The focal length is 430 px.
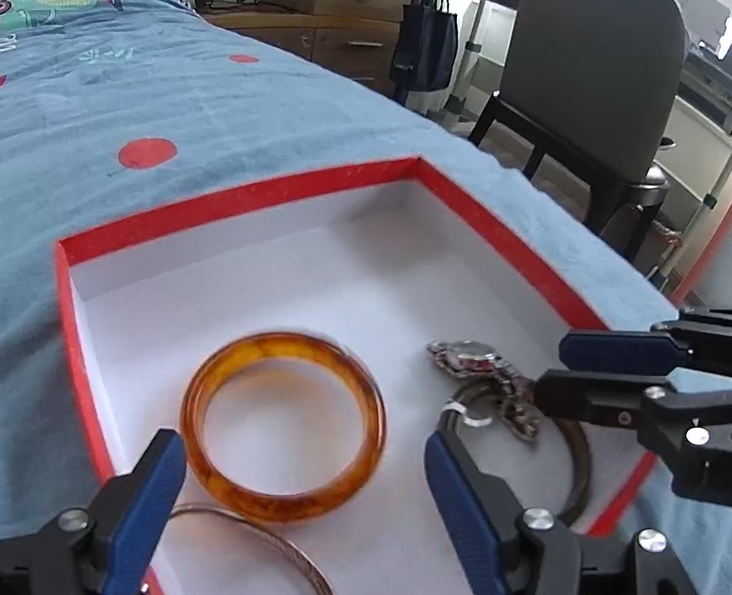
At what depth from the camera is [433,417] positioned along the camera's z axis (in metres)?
0.171

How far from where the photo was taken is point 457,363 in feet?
0.599

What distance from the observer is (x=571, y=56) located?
708 mm

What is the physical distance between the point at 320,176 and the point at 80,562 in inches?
7.73

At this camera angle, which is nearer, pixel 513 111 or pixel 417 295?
pixel 417 295

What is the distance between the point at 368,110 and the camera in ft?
1.333

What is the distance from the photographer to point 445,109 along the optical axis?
170.1cm

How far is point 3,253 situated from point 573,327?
30.3 cm

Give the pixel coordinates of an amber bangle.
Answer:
(284, 434)

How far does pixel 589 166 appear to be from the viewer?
2.533 ft

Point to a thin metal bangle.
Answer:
(305, 590)

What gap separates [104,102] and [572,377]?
434 millimetres

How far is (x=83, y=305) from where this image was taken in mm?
164

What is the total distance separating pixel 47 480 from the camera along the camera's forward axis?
0.351 feet

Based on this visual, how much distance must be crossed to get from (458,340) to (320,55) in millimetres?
1521

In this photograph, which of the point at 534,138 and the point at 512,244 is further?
the point at 534,138

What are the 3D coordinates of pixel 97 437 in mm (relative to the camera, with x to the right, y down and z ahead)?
(-76, 40, 100)

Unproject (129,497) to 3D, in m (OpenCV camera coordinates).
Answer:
(-0.049, 0.042, 0.072)

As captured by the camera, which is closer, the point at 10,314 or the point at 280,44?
the point at 10,314
